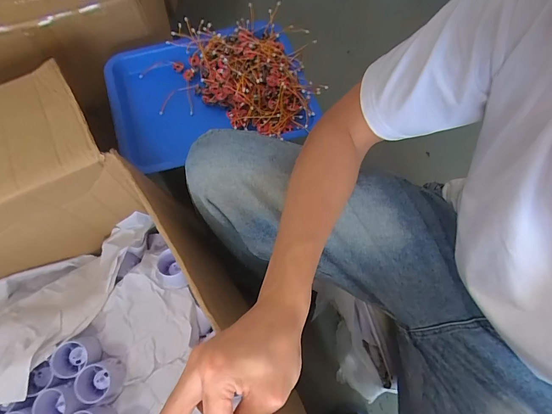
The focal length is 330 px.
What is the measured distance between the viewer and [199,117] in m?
0.605

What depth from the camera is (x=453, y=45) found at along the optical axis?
0.865 ft

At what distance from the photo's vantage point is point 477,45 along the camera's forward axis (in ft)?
0.819

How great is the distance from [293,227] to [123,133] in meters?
0.371

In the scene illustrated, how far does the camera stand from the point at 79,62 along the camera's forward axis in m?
0.655

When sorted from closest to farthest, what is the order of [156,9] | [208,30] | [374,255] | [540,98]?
[540,98], [374,255], [208,30], [156,9]

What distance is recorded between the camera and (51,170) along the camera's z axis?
41.8 cm

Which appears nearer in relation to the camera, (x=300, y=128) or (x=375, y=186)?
(x=375, y=186)

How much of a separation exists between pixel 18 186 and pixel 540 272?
56.8cm

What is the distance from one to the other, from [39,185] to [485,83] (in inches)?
19.59

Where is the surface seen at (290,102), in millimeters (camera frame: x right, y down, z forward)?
(25, -183, 585)

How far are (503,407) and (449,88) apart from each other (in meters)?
0.365

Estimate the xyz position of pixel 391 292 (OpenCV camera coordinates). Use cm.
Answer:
(15.1, 11.2, 43.5)

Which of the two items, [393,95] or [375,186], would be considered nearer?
[393,95]

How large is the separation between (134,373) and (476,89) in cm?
59.8

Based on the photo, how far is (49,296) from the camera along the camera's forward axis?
575 mm

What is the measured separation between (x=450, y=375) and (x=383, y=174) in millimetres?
269

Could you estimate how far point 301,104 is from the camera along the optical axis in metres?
0.583

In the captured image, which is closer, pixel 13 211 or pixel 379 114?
pixel 379 114

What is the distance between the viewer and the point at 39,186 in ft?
1.378

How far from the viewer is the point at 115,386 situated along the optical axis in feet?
1.727

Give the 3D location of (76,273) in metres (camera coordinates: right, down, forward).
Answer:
(-0.362, 0.121, 0.605)

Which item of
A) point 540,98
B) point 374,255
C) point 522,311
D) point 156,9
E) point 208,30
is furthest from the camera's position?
point 156,9
